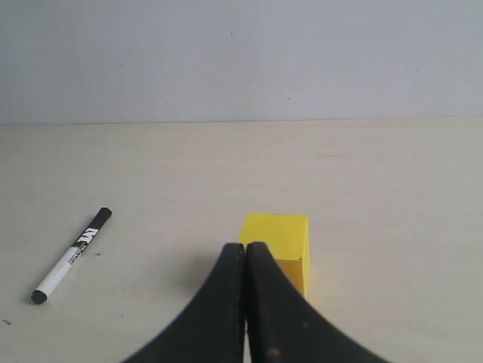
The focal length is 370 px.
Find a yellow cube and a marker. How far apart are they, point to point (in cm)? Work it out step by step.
Yellow cube: at (279, 238), depth ~ 31.0 cm
Marker: at (73, 253), depth ~ 40.0 cm
Gap in the image plane ~ 21.3 cm
Depth gap = 40.0 - 31.0 = 9.0 cm
Straight-line distance = sqrt(gap in the image plane**2 + depth gap**2) = sqrt(21.3**2 + 9.0**2) = 23.1 cm
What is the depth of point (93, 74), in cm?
70.1
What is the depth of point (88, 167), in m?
0.60
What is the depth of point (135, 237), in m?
0.43
